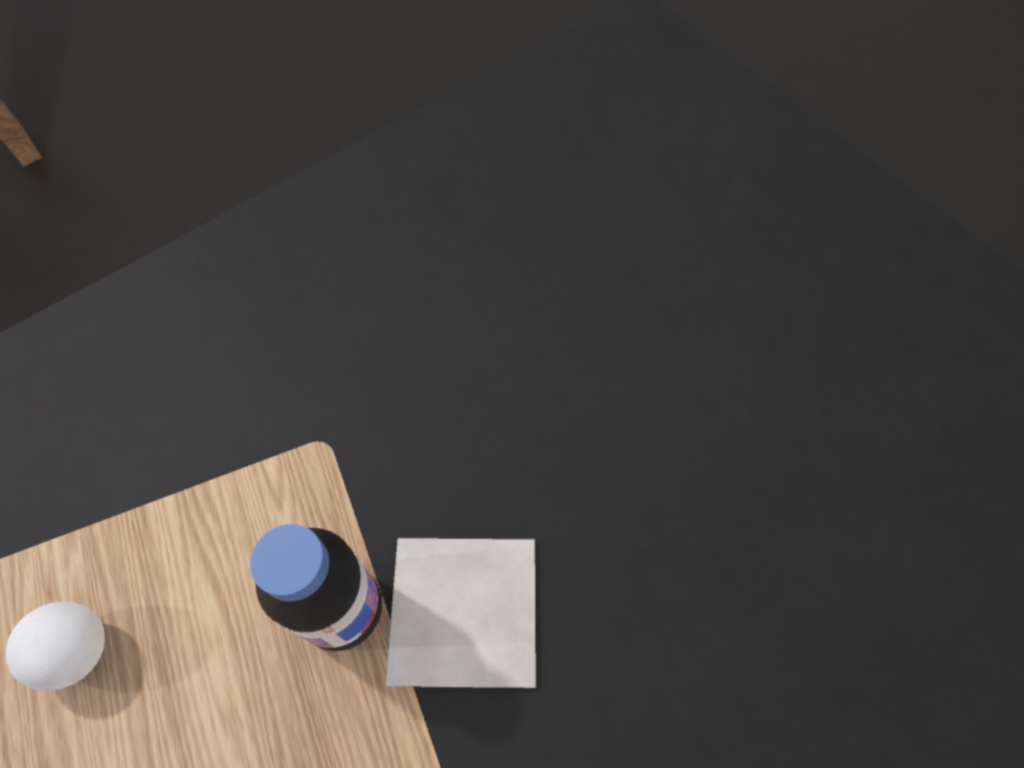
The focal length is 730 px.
Q1. I'd like the distance from the camera to pixel (816, 550). Give it in inches.
A1. 16.5 in.

Q2. How far into the scene is the ball at pixel (55, 646), counting from the camera, in inches?
A2. 14.0 in.

Q3. For this image, is the camera closer to pixel (220, 377) or not, when compared with the bottle at pixel (315, 586)?
A3. No.

Q4. distance camera pixel (454, 680)
Give it in inches.
A4. 15.0 in.

Q5. Quick one: depth of the tile at pixel (463, 614), in inches?
A5. 15.7 in.

Q6. Does the camera see pixel (923, 460) from a shorter distance than pixel (679, 205)?
A6. Yes.

Q7. What's the camera depth reading for pixel (369, 607), in inches?
A7. 14.6 in.

Q8. pixel (115, 534) further than 10 in from cam
A8. Yes.

